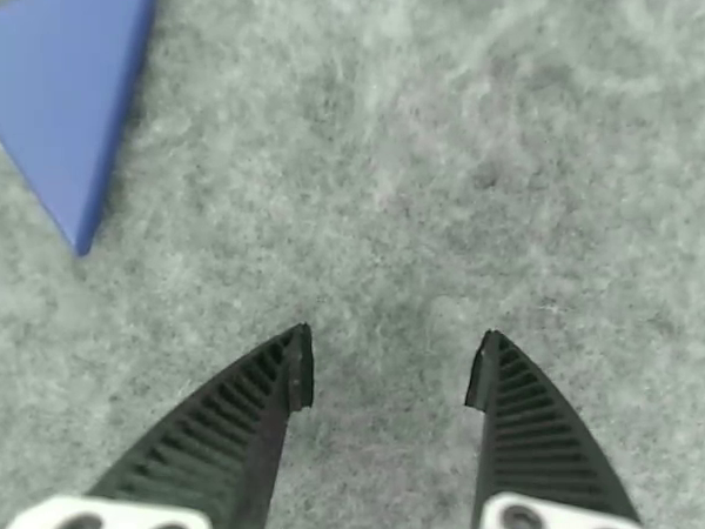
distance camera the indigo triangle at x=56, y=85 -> 10.4 cm
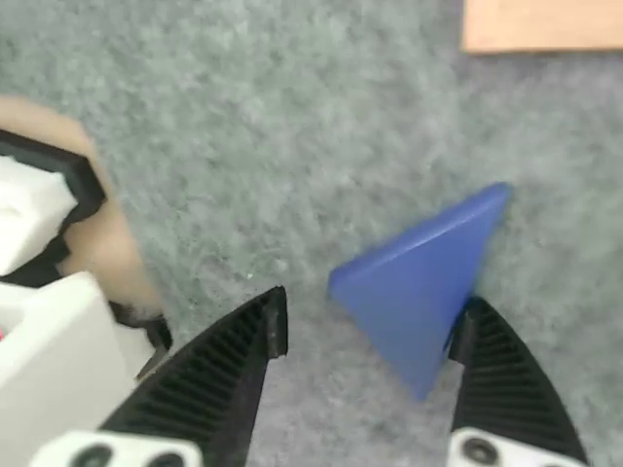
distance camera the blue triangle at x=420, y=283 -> 11.2 cm
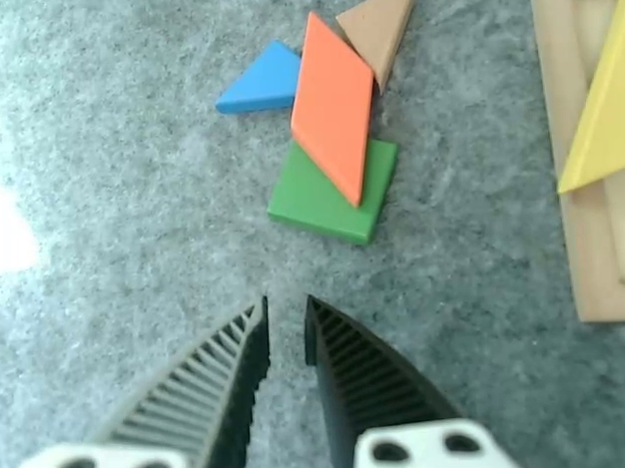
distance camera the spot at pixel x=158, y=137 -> 15.1 cm
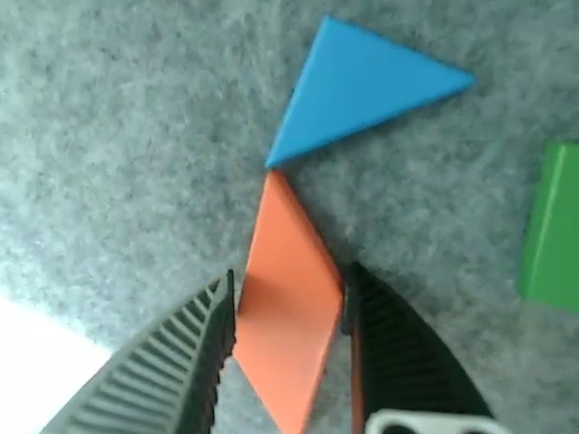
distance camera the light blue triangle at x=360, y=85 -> 10.0 cm
